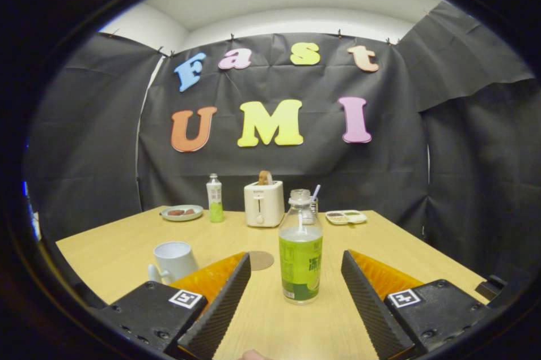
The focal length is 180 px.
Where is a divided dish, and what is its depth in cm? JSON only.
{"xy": [346, 217], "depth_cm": 69.4}
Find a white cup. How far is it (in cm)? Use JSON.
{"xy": [174, 260], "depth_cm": 21.4}
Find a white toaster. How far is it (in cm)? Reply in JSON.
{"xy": [264, 202], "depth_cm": 62.8}
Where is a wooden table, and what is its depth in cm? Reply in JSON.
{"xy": [411, 251], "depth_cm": 36.2}
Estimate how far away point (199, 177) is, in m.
0.909
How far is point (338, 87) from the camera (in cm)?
91.6
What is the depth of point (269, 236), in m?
0.543
